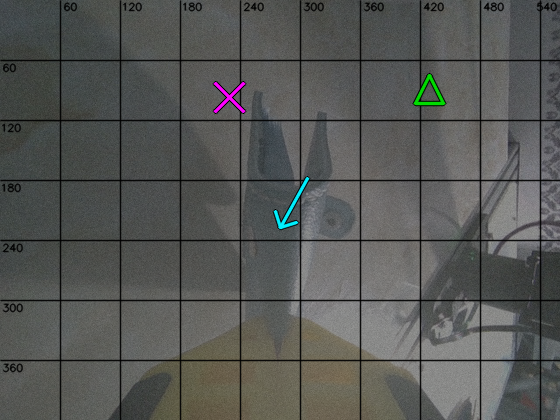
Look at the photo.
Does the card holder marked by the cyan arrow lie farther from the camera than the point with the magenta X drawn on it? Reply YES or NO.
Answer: NO
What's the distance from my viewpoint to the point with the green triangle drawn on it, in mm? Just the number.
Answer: 309
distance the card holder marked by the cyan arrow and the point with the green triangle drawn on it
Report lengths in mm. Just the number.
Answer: 303
